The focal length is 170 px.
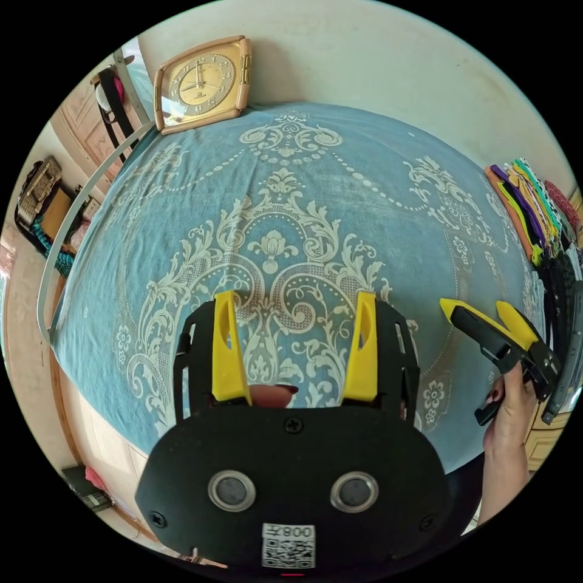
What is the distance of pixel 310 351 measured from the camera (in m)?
0.14

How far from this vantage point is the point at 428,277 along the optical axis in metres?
0.16

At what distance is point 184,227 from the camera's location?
0.18m

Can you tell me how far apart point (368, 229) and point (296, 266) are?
95 millimetres

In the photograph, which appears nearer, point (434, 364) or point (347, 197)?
point (434, 364)

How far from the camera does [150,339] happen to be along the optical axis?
141 mm

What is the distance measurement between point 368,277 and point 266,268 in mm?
101

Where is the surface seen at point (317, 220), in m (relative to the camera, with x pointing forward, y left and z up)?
(0.179, -0.025, 0.084)

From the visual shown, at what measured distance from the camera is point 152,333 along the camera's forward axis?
0.470 feet

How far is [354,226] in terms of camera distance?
177 millimetres

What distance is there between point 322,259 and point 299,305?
53mm

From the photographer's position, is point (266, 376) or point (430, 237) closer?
point (266, 376)

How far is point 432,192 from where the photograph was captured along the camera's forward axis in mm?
200

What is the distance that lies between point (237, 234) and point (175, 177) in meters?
0.21

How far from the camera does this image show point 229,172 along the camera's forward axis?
208mm

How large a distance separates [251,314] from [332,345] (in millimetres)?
77

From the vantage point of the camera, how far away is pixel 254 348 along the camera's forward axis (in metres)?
0.14

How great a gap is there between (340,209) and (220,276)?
6.11 inches

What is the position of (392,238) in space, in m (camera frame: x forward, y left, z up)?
(0.173, -0.113, 0.066)

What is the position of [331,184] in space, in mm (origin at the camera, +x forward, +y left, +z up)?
(195, -48, 146)
